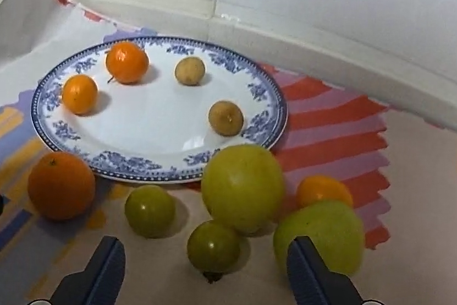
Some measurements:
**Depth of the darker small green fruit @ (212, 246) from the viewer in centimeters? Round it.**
17 centimetres.

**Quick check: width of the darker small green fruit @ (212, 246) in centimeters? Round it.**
3 centimetres.

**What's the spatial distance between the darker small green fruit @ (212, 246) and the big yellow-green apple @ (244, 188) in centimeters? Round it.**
3 centimetres.

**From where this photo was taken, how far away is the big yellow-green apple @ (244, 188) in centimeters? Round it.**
17 centimetres.

